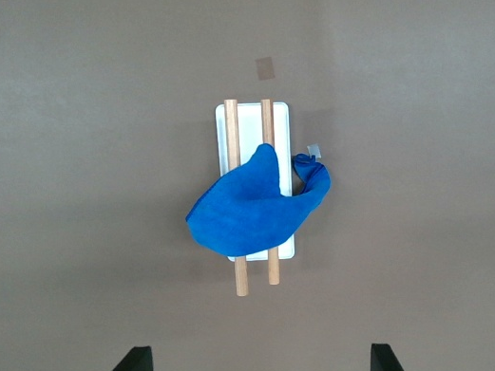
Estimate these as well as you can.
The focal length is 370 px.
how far is the blue cloth located at (x=242, y=217) in front of gripper along the direction its pointing
Answer in cm. Leave out the unit.
26.1
From the hand camera, give the blue cloth located at (x=242, y=217)'s vertical offset from the gripper centerline. Answer in cm. Leave out the unit. Positive means down.
-3.4
For alignment with the blue cloth located at (x=242, y=217), what lateral step should the arm take (cm)? Leave out the unit. Use signs: + is right.
-4.1
